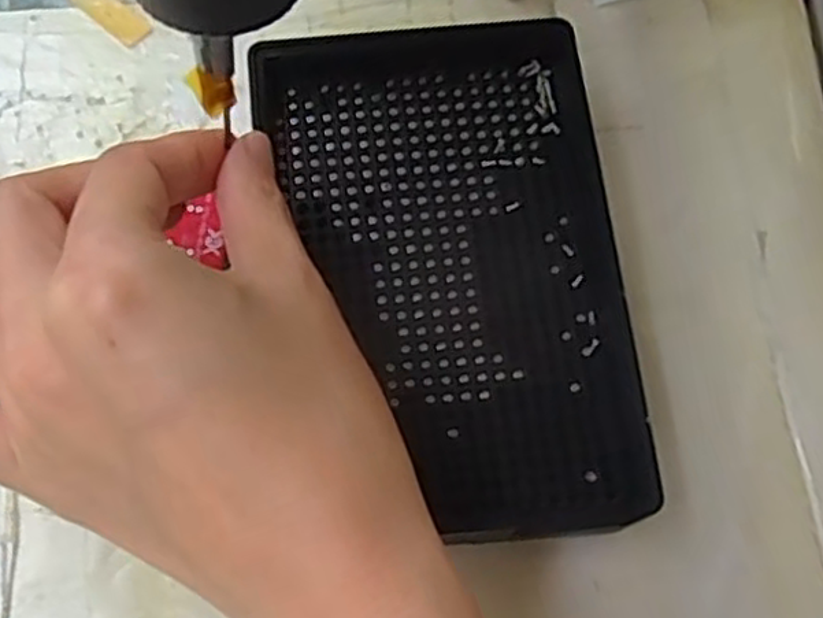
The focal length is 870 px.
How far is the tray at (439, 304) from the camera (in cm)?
23.5
